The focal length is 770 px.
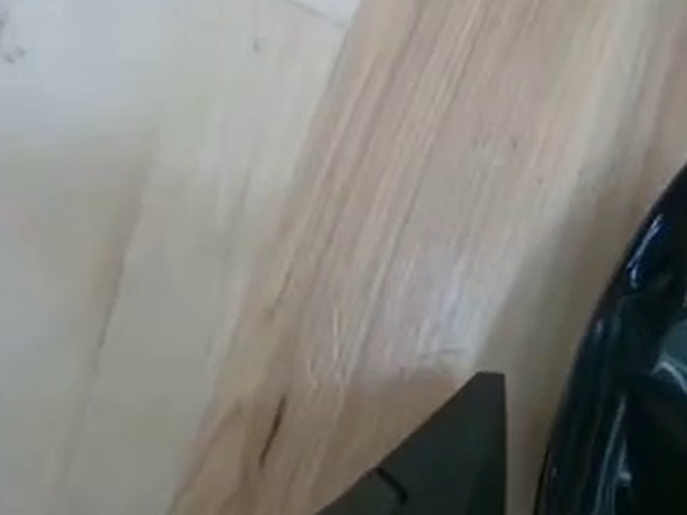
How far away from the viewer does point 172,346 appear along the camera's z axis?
0.117 m

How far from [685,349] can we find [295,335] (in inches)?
2.29

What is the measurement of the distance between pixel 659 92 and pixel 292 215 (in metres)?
0.068

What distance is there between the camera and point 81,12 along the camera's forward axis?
12.0cm

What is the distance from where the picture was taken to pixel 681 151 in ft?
0.421

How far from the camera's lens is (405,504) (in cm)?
6.7

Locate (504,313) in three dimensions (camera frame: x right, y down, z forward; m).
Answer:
(0.026, 0.009, 0.122)

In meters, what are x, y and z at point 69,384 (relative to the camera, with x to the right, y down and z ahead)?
(-0.037, 0.018, 0.115)

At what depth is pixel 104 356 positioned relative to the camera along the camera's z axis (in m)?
0.115

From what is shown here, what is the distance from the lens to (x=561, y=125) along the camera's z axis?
0.126m

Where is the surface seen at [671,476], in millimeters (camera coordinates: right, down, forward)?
(36, 24, 79)

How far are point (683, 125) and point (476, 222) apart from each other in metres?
0.043

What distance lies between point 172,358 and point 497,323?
0.162 feet

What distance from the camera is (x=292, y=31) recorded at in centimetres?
12.3

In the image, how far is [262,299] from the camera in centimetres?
11.8

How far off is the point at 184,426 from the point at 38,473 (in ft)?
0.064

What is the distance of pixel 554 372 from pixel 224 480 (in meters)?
0.053

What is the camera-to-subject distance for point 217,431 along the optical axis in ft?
0.380
